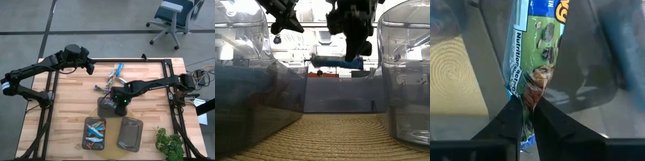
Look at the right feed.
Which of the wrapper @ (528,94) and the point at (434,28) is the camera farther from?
the point at (434,28)
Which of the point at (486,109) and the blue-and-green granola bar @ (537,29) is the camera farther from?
the point at (486,109)
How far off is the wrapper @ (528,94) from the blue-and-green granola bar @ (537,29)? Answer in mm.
approximately 32 mm
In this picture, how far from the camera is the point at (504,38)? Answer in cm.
approximately 20.8 cm
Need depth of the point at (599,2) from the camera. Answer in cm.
approximately 19.4 cm
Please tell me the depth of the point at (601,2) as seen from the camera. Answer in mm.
approximately 193 mm
